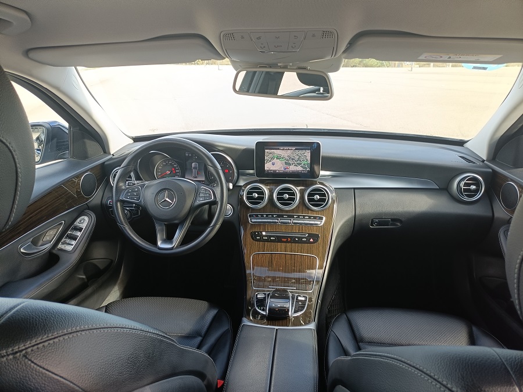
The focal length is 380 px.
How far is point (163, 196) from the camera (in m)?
1.155
